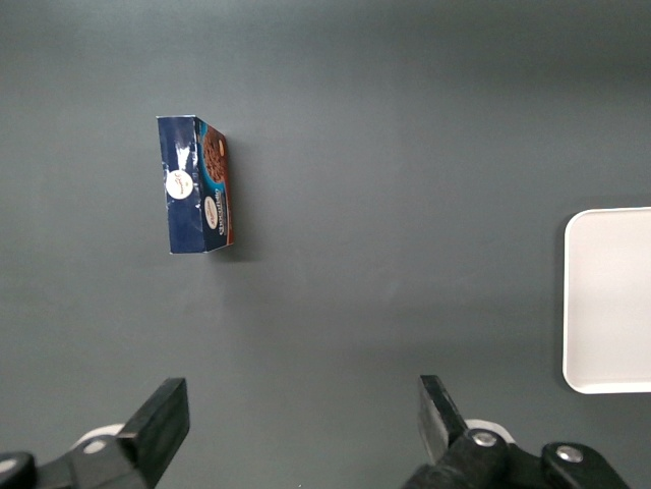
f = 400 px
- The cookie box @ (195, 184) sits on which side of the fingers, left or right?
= left
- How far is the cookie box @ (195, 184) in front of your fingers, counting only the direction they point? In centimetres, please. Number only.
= 29.2
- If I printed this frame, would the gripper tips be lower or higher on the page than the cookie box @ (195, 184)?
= lower
